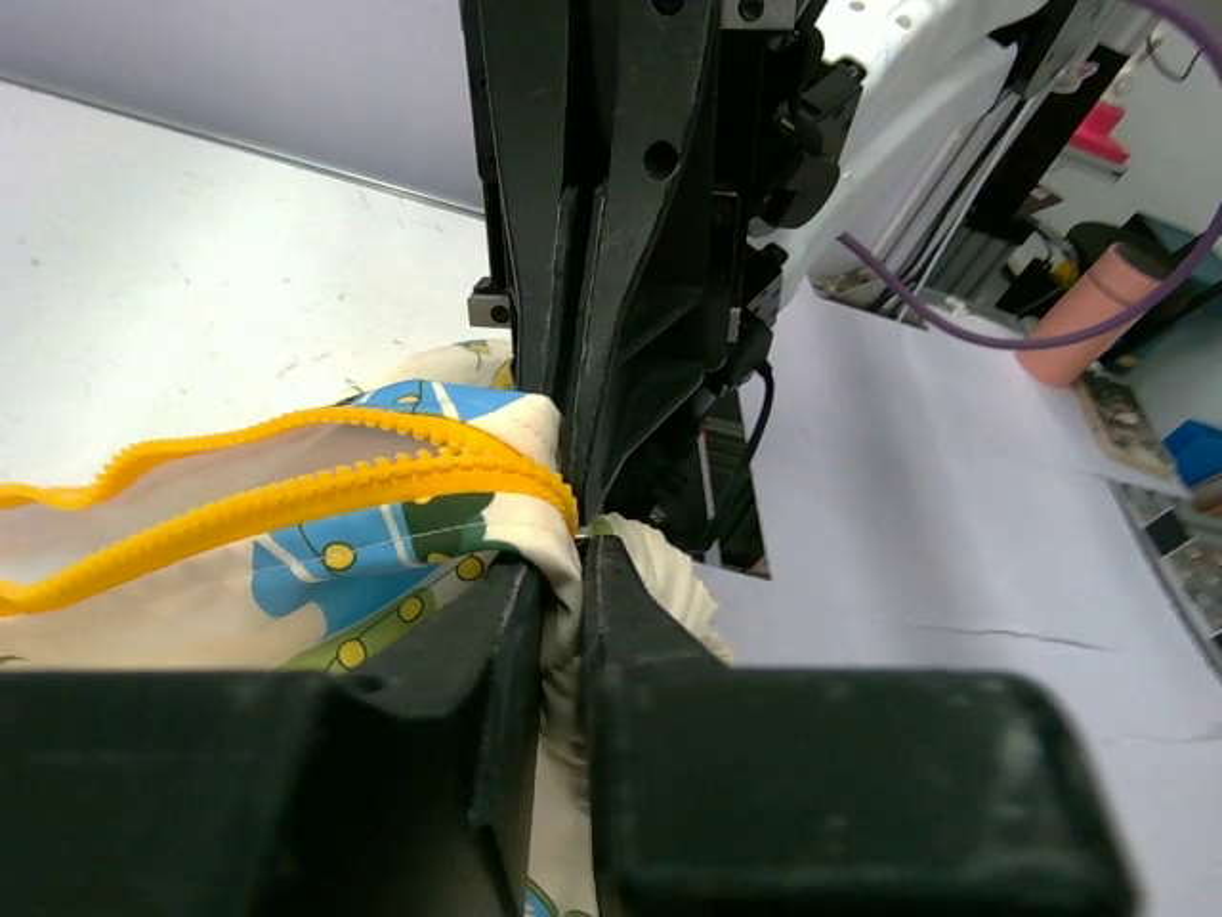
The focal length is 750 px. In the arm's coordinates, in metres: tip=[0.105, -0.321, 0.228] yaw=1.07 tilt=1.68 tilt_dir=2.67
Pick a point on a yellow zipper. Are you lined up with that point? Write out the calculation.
Yellow zipper: at (472, 463)
Going straight down, the gripper lands at: (416, 889)
Gap right in the image ~ -0.023 m (measured in the arm's xy plane; from this camera angle, the point appears right of the landing spot)
Gap up in the image ~ -0.001 m
Image right, in the arm's axes = (cos(yaw), sin(yaw)) = (cos(1.07), sin(1.07)) = (0.480, 0.877)
Image up, in the arm's axes = (-sin(yaw), cos(yaw)) = (-0.877, 0.480)
Move = gap right * image right + gap up * image up = -0.023 * (0.480, 0.877) + (-0.001) * (-0.877, 0.480) = (-0.010, -0.021) m
New position = tip + move = (0.105, -0.321) + (-0.010, -0.021) = (0.095, -0.342) m
Distance to move = sqrt((-0.010)**2 + (-0.021)**2) = 0.023 m
Lined up (within 0.02 m)? 0.023 >= 0.02, so no
